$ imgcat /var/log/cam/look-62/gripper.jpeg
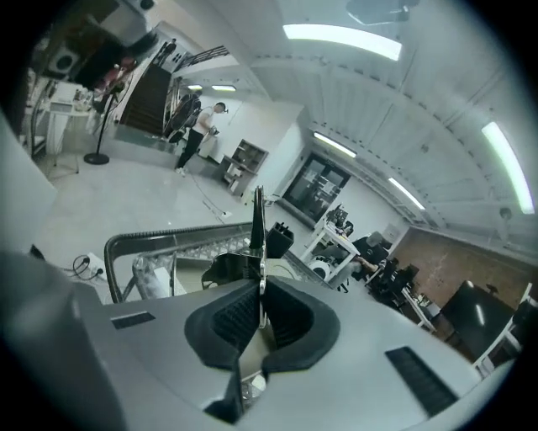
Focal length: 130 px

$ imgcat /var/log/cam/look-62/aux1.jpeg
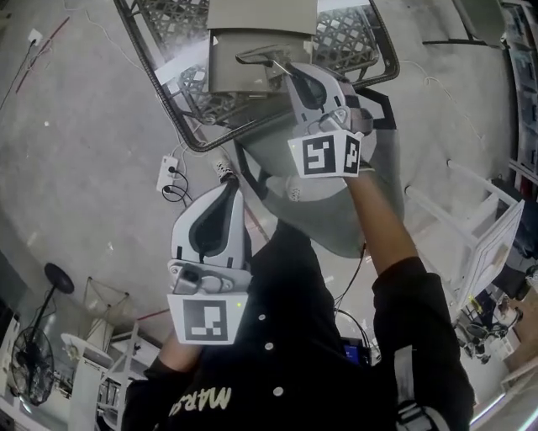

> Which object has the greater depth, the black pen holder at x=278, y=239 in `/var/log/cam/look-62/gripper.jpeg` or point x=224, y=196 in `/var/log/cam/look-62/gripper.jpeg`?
Point x=224, y=196 in `/var/log/cam/look-62/gripper.jpeg`
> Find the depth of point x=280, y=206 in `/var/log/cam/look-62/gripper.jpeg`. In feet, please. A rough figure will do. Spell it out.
Sixteen feet
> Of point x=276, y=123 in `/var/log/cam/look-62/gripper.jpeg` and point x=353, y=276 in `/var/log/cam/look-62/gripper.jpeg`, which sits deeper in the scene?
Point x=276, y=123 in `/var/log/cam/look-62/gripper.jpeg`
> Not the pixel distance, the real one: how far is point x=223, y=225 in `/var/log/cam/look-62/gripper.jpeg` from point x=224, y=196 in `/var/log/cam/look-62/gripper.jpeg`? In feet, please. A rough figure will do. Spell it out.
Eight feet
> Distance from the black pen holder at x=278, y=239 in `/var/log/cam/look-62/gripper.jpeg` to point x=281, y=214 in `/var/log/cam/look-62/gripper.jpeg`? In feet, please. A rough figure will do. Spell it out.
Twelve feet
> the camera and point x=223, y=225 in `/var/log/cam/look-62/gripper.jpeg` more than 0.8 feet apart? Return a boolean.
True
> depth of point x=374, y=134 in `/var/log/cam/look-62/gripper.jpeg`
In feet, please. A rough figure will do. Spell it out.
Six feet
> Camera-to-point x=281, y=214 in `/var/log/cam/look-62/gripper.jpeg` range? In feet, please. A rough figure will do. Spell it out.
Fourteen feet
